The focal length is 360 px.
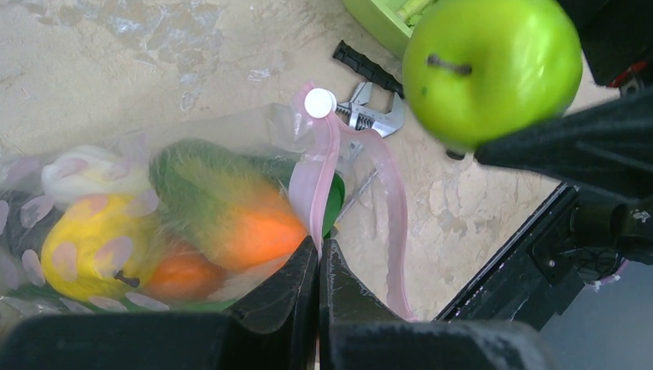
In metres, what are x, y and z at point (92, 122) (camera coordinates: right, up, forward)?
(-0.216, 0.058, 0.339)

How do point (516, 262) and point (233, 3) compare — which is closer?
point (233, 3)

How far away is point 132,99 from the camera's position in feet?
1.15

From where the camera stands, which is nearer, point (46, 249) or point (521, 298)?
point (46, 249)

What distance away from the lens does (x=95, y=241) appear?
22.6 cm

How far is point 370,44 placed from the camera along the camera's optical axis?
1.397 feet

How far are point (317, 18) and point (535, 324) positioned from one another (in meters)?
0.49

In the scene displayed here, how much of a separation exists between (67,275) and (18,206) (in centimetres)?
10.2

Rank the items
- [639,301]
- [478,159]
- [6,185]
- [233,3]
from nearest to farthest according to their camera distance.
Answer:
[478,159] → [6,185] → [233,3] → [639,301]

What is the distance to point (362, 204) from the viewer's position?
0.42 metres

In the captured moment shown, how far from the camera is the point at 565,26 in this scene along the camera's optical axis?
13.8cm

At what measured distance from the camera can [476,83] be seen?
14.7 centimetres

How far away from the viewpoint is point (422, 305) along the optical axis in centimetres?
43.9

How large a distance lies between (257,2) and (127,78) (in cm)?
15.5

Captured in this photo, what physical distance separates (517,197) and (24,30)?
57.8 cm

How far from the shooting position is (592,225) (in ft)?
1.53

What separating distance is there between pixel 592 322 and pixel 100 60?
2.325 ft

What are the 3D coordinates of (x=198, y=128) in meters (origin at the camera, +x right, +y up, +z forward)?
(-0.126, 0.056, 0.360)

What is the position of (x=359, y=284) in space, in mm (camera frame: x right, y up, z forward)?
(9, -26, 93)

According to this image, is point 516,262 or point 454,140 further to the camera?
point 516,262

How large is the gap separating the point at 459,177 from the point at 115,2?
16.65 inches

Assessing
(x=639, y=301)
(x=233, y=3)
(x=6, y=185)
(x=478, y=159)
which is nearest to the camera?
(x=478, y=159)

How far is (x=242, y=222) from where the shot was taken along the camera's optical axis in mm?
211
